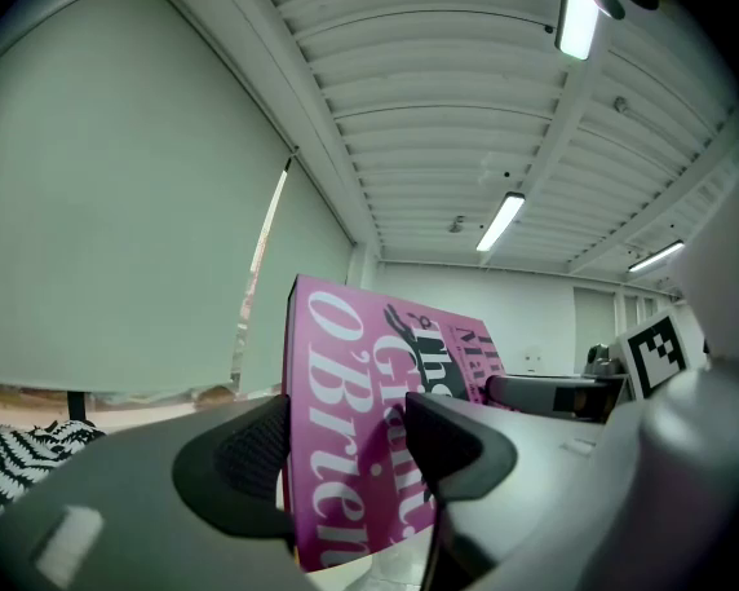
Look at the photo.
Input: Work out which of pixel (389,454) and pixel (239,210) is closer to the camera.
Output: pixel (389,454)
Input: Of the book at (375,440) and pixel (408,345), which one is farther from the camera?
Output: pixel (408,345)
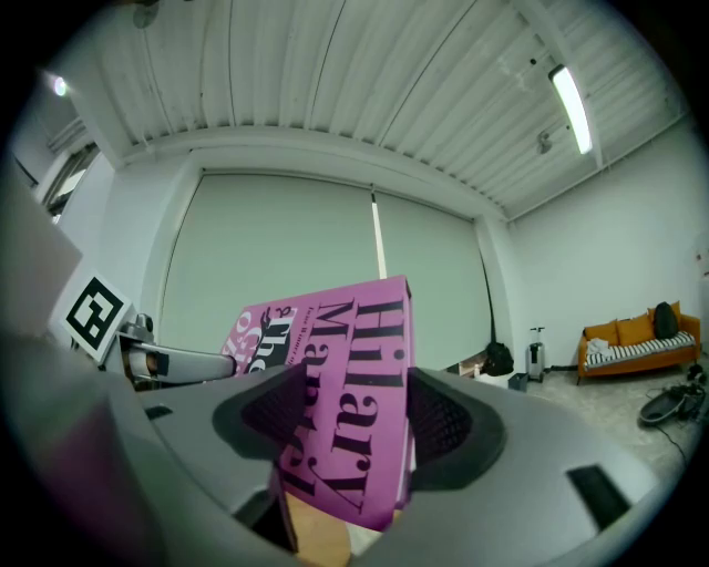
Input: Work out which of pixel (497,327) and pixel (335,321) is closer to the camera.
Output: pixel (335,321)
Input: Of the book at (343,393) and pixel (479,213), which one is farther from the camera?
Output: pixel (479,213)
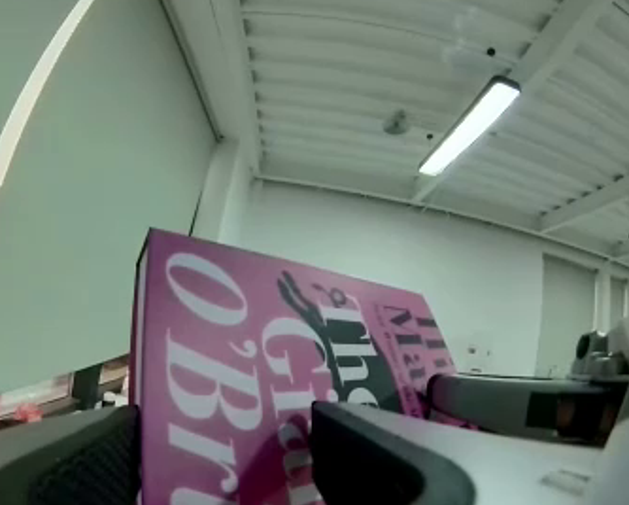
Input: Work out which of the book at (257,452) and pixel (431,280) is closer to the camera.
Output: book at (257,452)
Input: Of pixel (480,271) and pixel (216,252), which one is farther from the camera?
Output: pixel (480,271)
